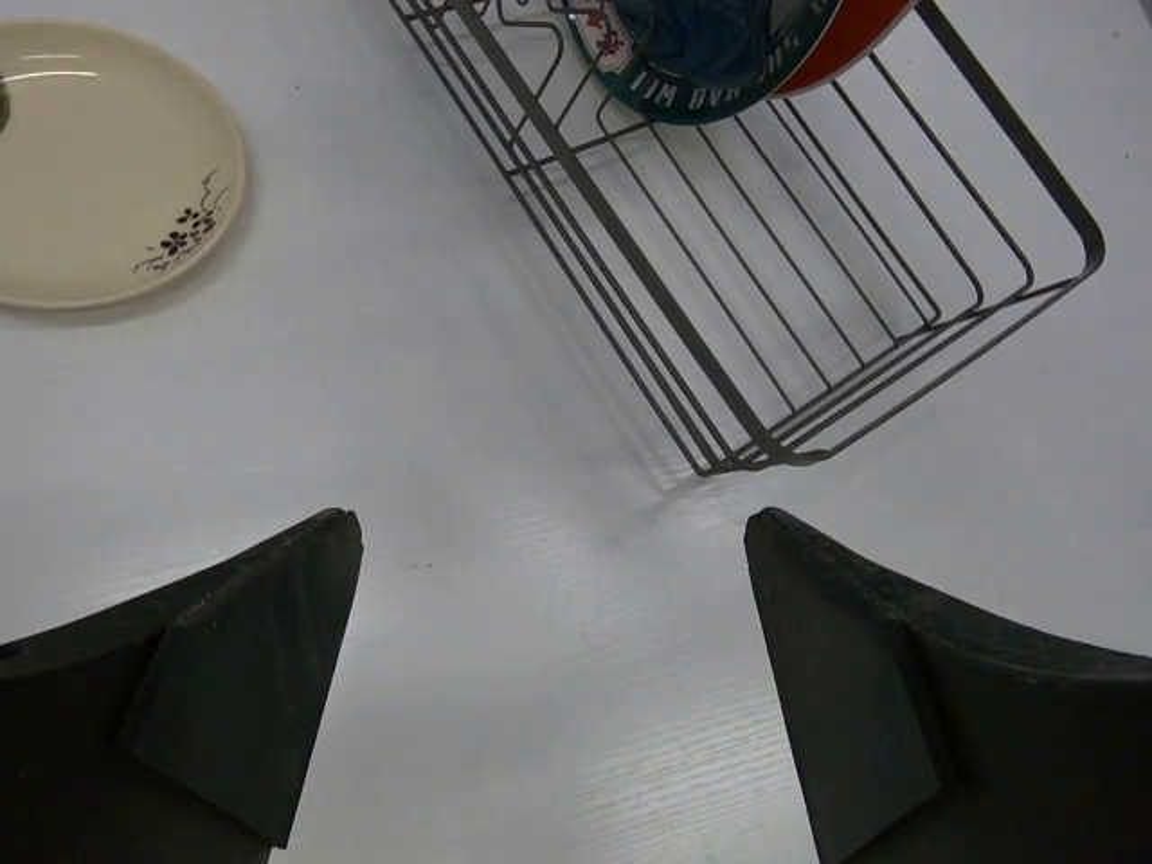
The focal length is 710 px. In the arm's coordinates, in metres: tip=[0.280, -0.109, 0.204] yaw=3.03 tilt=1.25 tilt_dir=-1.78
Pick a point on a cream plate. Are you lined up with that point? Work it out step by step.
Cream plate: pixel (121, 144)
Spot straight below the gripper: (456, 613)
Error right in the image ~ -0.174 m
Error up in the image ~ 0.214 m
Image right, in the arm's axes = (cos(yaw), sin(yaw)) = (cos(3.03), sin(3.03)) = (-0.994, 0.111)
Image up, in the arm's axes = (-sin(yaw), cos(yaw)) = (-0.111, -0.994)
Move = error right * image right + error up * image up = -0.174 * (-0.994, 0.111) + 0.214 * (-0.111, -0.994) = (0.149, -0.232) m
New position = tip + move = (0.280, -0.109) + (0.149, -0.232) = (0.429, -0.341) m
Distance to move = sqrt(0.149**2 + (-0.232)**2) = 0.276 m
Lined up (within 0.02 m)? 0.276 >= 0.02, so no
